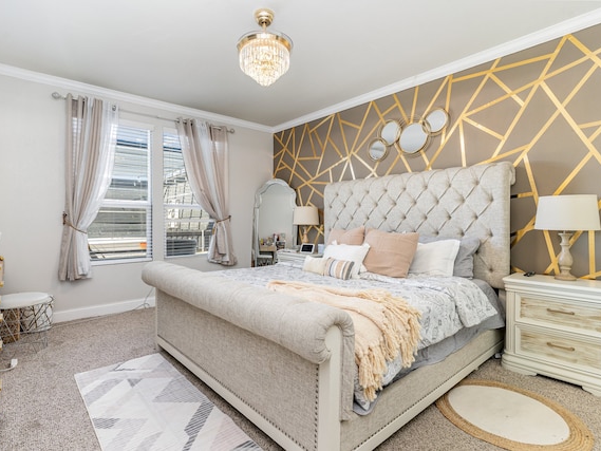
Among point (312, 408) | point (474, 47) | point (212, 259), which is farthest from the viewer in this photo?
point (212, 259)

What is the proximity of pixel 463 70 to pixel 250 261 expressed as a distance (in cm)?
357

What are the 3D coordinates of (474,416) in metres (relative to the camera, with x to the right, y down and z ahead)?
(0.97, 1.07, 1.82)

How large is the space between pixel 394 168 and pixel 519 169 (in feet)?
3.82

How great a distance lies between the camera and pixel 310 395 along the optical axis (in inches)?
52.7

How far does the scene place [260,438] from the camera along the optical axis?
160cm

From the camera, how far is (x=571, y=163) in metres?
2.45

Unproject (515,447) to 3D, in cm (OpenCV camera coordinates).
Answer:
(104, 107, 158)

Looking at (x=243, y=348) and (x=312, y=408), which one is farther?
(x=243, y=348)

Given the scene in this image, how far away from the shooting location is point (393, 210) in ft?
10.9

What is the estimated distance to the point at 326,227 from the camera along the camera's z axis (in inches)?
159

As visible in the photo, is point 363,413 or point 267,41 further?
point 267,41

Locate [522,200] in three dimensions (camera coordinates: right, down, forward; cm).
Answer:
(182, -21, 268)

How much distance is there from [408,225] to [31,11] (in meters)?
3.49

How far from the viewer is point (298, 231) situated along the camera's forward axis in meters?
4.66

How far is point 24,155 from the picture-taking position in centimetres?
313

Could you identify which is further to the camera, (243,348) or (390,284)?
(390,284)

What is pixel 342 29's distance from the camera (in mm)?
2480

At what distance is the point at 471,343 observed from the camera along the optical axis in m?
2.26

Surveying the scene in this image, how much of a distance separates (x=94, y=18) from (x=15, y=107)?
155 centimetres

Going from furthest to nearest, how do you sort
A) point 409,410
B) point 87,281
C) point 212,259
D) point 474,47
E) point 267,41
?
1. point 212,259
2. point 87,281
3. point 474,47
4. point 267,41
5. point 409,410

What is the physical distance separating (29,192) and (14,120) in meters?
0.71

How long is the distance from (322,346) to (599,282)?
2.22 meters
